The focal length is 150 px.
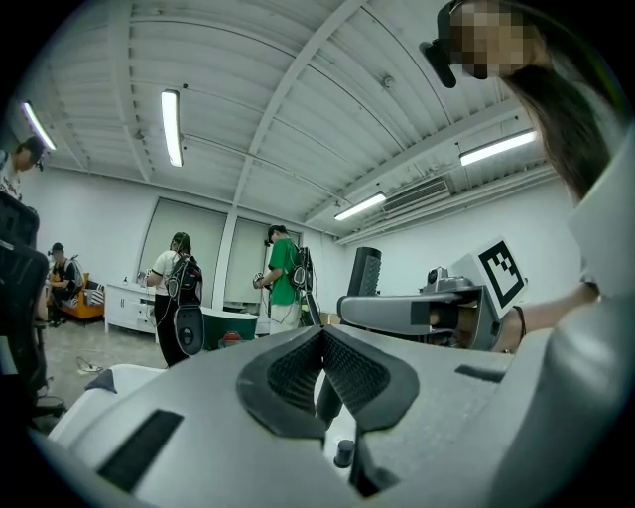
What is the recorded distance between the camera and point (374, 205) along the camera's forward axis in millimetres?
3133

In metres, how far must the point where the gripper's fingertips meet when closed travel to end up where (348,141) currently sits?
2.25

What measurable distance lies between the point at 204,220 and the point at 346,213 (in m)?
2.97

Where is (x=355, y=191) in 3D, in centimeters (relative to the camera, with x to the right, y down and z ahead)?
(63.3, -107.7, 248.7)

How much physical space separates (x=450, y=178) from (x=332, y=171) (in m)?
2.10

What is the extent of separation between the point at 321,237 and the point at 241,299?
2.66 metres

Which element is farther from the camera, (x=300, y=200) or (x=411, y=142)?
(x=300, y=200)

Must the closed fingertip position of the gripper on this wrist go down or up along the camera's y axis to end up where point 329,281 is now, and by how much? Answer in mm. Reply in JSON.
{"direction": "down", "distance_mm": 749}

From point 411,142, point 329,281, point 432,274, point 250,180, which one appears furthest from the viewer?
point 329,281

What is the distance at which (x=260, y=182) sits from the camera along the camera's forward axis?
251.7cm

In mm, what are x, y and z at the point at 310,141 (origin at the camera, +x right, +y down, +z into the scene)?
(-129, -1500, 1733)

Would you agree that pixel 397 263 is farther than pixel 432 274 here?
Yes

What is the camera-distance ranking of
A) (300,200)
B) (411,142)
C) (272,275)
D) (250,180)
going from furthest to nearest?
(300,200), (250,180), (411,142), (272,275)

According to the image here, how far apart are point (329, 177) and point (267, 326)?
127.02 inches

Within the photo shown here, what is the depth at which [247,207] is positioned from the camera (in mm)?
2998

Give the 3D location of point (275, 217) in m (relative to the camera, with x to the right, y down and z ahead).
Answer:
(-1.099, -0.877, 3.574)

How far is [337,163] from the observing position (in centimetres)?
210.0

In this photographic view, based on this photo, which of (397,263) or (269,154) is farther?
(397,263)

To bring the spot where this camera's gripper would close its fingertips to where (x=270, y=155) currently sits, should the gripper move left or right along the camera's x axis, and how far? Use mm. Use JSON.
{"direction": "left", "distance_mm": 747}

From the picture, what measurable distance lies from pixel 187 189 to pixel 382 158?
355.8cm

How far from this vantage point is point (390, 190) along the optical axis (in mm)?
2613

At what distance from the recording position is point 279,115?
135.5 centimetres

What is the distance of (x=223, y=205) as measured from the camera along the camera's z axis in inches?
112.30

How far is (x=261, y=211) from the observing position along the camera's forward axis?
319.3 centimetres

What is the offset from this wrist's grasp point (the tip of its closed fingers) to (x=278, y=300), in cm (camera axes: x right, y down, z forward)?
(-37.6, 36.7, 116.4)

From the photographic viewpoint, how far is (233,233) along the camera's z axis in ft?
9.57

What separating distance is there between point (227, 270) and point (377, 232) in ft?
12.19
